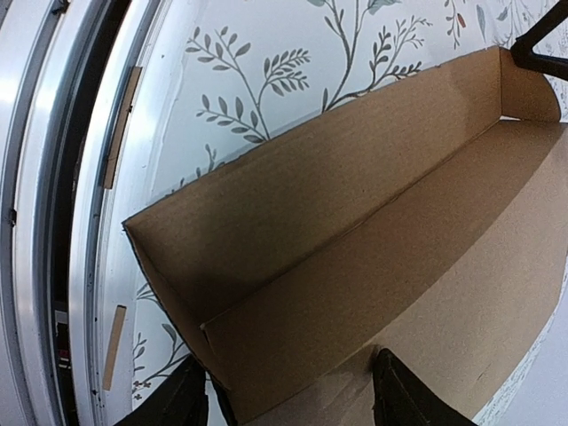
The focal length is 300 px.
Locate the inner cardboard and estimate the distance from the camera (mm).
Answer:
(373, 222), 140 mm

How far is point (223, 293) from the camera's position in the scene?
121 mm

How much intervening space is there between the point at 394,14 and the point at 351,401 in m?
0.18

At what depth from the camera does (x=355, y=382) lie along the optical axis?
8.6 centimetres

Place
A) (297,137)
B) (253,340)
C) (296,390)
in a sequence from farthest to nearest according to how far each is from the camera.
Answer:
1. (297,137)
2. (253,340)
3. (296,390)

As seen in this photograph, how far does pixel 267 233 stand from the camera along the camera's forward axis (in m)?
0.12

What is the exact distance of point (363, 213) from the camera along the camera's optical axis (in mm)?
142

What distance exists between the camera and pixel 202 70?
0.356ft

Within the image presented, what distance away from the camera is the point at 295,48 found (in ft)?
0.40

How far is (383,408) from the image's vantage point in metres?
0.08

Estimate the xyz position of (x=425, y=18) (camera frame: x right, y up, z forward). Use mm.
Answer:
(86, 118, 146)

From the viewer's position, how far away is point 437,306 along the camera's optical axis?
0.310 ft

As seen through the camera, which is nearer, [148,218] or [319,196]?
[148,218]

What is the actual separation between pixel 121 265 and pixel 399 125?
15.1cm

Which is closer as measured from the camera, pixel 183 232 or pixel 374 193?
pixel 183 232

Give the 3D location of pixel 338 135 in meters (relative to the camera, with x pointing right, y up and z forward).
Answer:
(0.023, 0.033, 0.128)

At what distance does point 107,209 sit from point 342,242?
4.24 inches

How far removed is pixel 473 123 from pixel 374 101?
0.278 ft
